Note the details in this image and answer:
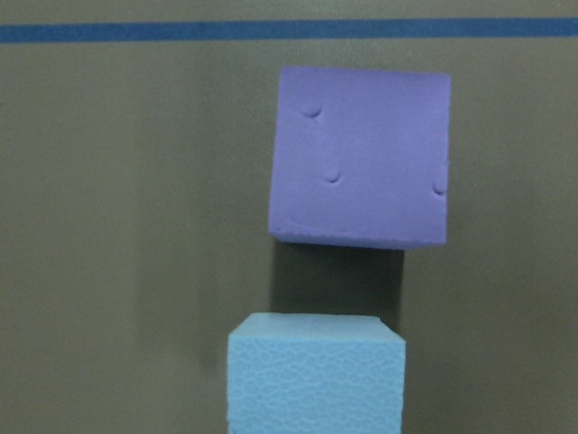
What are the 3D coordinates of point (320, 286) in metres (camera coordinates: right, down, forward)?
(0.015, 0.035, 0.205)

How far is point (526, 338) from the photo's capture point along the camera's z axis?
0.202 m

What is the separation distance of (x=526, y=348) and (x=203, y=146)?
0.618 ft

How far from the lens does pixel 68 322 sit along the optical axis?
208 mm

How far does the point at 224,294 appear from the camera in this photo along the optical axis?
20.6cm

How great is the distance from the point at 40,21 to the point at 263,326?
0.200m

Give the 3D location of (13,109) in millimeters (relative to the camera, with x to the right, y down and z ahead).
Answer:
(-144, -55, 217)

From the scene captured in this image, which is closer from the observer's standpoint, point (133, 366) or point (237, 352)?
point (237, 352)

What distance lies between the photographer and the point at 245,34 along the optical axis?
0.218m

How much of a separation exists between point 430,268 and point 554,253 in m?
0.062

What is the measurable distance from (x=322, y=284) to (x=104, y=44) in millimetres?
169

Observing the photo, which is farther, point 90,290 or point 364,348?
point 90,290

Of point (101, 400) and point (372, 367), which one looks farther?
point (101, 400)

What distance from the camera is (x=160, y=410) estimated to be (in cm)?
20.3

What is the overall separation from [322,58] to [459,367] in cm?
16.9

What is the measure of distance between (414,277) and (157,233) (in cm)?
12.9

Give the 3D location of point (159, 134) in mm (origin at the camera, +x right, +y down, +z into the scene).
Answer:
(-67, -42, 214)

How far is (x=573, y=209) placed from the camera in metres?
0.206

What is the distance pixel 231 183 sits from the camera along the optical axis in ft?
0.691

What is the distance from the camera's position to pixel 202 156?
21.2 centimetres

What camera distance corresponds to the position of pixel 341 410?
0.460 ft
